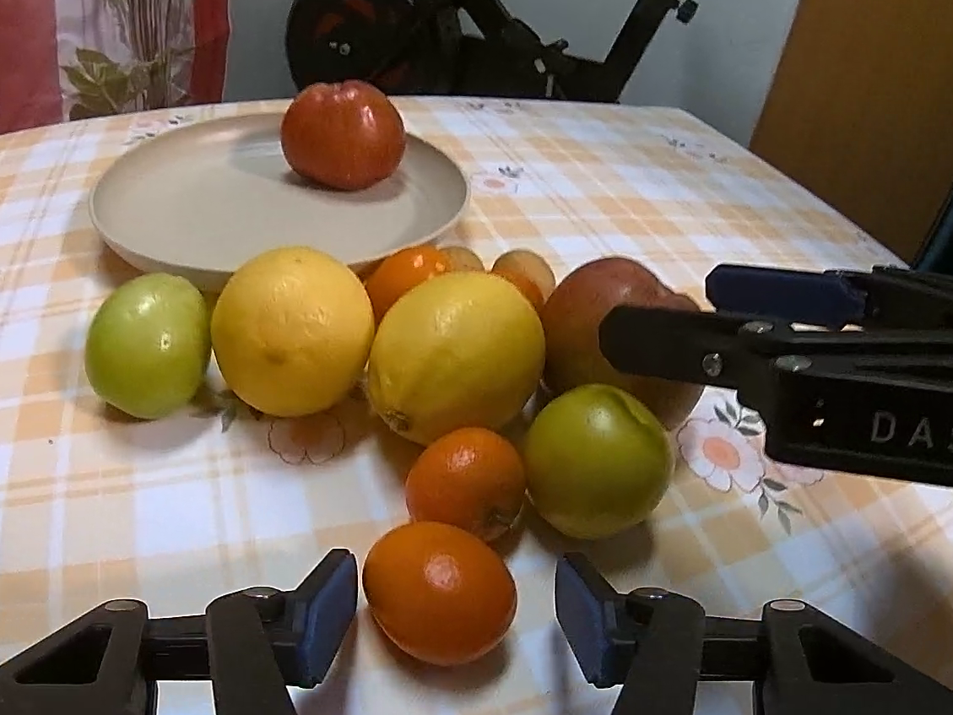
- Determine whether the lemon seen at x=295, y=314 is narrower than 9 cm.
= yes
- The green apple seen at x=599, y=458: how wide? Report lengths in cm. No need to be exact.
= 4
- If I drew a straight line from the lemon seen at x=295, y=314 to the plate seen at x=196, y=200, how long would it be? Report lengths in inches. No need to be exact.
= 7
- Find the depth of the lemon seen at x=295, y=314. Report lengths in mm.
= 186
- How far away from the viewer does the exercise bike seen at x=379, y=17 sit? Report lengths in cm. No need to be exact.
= 119
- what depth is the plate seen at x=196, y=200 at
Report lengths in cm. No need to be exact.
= 31
